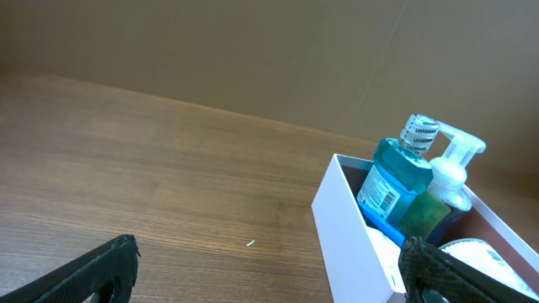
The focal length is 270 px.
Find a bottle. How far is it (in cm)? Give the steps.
Location: (399, 177)
Edges: (378, 215), (427, 117)
Apparent size = √((427 - 378)² + (215 - 117)²) = 110 px
Physical size ≈ 12.5 cm
Distance = focal length × physical size / apparent size = 270 × 12.5 / 110 = 30.7 cm
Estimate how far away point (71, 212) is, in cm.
29.0
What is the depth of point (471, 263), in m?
0.274
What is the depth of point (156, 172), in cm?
37.8
